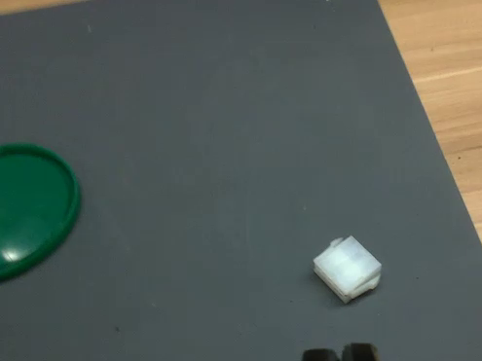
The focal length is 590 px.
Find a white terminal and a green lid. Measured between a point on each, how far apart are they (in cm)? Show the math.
White terminal: pixel (345, 266), depth ≈ 28.3 cm
Green lid: pixel (40, 190), depth ≈ 32.1 cm
Offset across the image ≈ 16.6 cm
Depth offset = 32.1 - 28.3 = 3.8 cm
Total distance = √(offset across the image² + depth offset²) = √(16.6² + 3.8²) = 17.0 cm
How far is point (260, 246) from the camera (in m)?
0.304
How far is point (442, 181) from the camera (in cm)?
32.3
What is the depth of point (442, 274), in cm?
29.2
